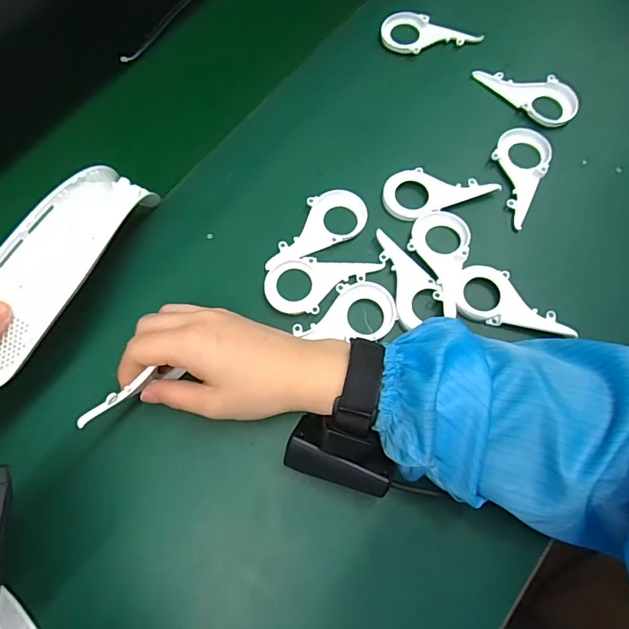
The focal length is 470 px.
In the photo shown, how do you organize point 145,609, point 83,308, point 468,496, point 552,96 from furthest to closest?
point 552,96
point 83,308
point 145,609
point 468,496

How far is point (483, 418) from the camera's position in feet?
0.906

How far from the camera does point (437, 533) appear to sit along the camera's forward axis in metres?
0.315

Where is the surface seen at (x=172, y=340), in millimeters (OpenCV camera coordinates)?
(-87, 16, 289)

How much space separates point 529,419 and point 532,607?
411mm

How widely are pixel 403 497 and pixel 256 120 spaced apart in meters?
0.333

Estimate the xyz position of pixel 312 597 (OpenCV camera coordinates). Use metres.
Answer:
(-0.001, 0.186, 0.311)

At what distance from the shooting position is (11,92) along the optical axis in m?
1.131

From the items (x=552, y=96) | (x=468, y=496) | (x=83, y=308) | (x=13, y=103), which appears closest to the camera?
(x=468, y=496)

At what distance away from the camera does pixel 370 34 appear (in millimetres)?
448

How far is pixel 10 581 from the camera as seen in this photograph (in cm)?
30.8

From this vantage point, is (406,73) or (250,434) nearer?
(250,434)

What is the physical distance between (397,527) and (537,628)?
0.373 metres

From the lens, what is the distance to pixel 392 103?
1.398ft

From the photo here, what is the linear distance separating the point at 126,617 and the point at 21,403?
164 millimetres

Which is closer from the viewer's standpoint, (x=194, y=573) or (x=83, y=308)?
(x=194, y=573)

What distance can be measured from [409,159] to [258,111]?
14.2 centimetres

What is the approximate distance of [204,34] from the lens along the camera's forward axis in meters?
0.482

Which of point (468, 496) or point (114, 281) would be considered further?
point (114, 281)

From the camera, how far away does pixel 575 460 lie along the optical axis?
26.5cm

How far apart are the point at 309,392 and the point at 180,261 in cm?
16.1

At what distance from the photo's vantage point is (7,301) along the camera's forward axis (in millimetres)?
303

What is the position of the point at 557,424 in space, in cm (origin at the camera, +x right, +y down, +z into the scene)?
(13.9, 6.3, 27.2)
